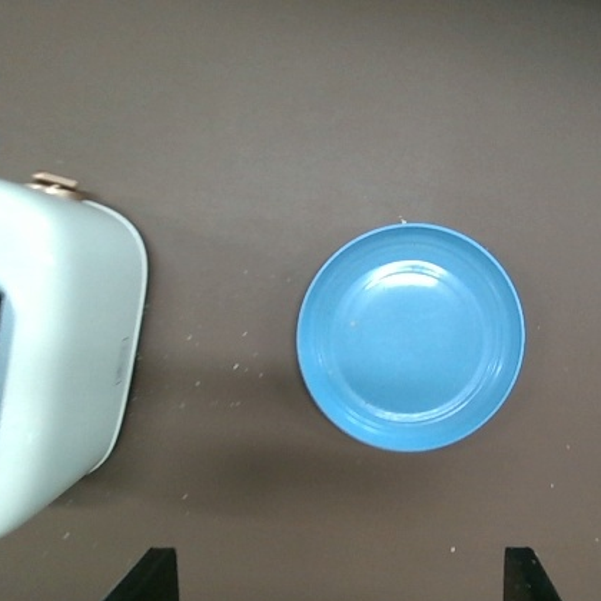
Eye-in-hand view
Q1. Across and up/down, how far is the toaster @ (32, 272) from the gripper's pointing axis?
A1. 18.5 cm to the left; 9.3 cm up.

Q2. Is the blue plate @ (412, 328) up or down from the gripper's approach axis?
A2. Up.

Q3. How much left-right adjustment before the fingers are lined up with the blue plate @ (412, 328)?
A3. 4.0 cm to the right.

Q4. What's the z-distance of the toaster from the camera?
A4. 30.9 cm.

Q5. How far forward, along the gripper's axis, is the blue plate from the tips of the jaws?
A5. 33.6 cm.

